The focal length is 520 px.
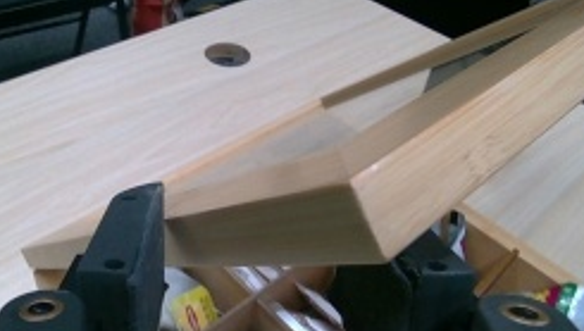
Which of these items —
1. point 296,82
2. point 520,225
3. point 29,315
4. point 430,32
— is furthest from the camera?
point 430,32

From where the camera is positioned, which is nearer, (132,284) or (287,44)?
(132,284)

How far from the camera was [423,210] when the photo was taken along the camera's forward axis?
0.248ft

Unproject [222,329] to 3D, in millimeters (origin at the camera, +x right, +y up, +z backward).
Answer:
(-34, -80, -245)

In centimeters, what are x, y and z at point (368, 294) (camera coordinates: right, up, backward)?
(1.3, -2.2, -8.9)

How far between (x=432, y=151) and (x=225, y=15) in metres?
0.586

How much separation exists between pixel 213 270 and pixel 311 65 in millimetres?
348

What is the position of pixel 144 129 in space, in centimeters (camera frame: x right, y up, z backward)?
(-13.1, 3.2, -44.8)

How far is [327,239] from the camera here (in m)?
0.078

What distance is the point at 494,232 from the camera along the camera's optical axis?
320 mm

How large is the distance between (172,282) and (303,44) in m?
0.400

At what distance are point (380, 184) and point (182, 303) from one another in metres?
0.204

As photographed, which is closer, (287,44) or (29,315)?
(29,315)

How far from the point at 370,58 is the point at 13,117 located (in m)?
0.377

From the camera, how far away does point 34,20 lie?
1.058 meters

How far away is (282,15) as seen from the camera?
647 millimetres

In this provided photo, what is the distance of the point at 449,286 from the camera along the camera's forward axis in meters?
0.077

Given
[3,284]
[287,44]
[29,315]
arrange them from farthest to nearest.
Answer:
[287,44]
[3,284]
[29,315]

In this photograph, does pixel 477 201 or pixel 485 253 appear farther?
pixel 477 201

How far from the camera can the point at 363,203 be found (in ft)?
0.230

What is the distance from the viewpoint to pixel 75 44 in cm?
163.7

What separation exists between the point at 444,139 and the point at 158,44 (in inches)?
20.53

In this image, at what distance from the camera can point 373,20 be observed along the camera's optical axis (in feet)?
2.202
